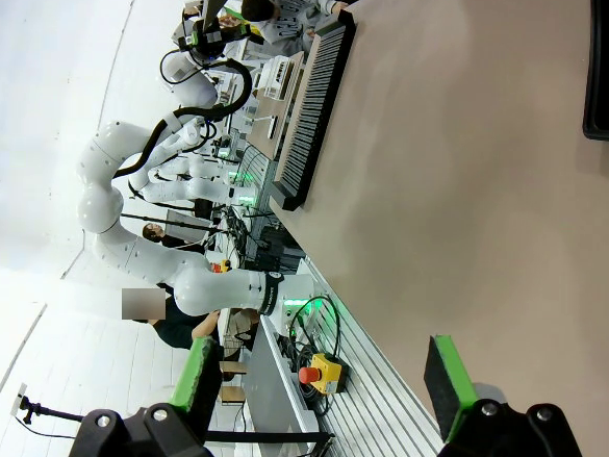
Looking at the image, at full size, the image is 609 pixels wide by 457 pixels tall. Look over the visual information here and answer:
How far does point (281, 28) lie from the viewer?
7.509 ft

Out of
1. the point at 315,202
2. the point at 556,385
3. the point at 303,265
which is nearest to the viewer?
the point at 556,385

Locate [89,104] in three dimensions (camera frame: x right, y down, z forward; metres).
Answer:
(-2.757, -1.604, 4.077)

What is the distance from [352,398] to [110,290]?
14.176 ft

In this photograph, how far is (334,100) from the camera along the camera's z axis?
0.811 meters

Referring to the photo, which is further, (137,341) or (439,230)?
(137,341)

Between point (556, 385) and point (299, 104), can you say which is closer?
point (556, 385)

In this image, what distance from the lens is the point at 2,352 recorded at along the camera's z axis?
8.319 ft

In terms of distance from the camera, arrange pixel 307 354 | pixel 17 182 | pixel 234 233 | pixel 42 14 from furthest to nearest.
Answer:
pixel 17 182 > pixel 42 14 > pixel 234 233 > pixel 307 354

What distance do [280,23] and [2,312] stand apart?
3.903m

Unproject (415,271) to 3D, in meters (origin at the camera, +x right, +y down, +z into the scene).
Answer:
(0.136, 0.052, 0.441)

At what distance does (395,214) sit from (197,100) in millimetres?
613

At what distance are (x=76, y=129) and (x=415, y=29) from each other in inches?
191.87

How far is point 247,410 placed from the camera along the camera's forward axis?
1.341m

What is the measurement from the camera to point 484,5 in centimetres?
37.6

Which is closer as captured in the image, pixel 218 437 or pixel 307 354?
pixel 218 437

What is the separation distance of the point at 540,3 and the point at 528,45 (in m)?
0.054

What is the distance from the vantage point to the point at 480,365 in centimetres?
31.2

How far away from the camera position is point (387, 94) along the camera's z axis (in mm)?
586

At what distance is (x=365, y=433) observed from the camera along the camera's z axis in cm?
69.5

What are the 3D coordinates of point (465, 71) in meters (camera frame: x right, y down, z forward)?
(0.197, -0.195, 0.404)

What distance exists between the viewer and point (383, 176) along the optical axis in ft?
1.828

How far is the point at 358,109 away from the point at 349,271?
0.307m
